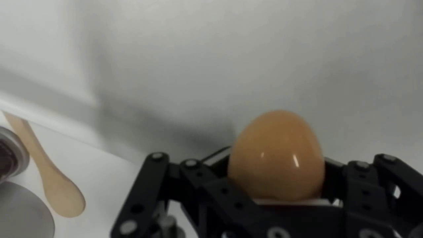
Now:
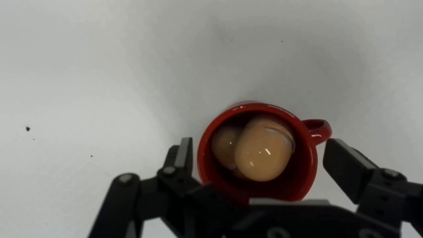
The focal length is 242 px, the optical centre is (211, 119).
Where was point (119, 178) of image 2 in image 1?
on the gripper
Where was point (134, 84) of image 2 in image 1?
out of view
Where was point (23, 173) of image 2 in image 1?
out of view
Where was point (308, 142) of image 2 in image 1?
moved
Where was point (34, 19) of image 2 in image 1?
out of view
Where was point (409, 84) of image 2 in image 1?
out of view
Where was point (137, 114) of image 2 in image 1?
out of view
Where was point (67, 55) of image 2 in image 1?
out of view
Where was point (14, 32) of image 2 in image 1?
out of view
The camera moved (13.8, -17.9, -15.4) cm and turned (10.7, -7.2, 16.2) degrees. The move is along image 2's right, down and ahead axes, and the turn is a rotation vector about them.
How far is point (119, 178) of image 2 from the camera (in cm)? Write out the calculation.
Match in image 1: it moves with the camera, so can't triangulate
Estimated depth ≈ 10.6 cm
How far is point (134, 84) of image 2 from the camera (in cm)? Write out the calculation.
Match in image 1: out of view, so can't triangulate
Estimated depth ≈ 27.0 cm
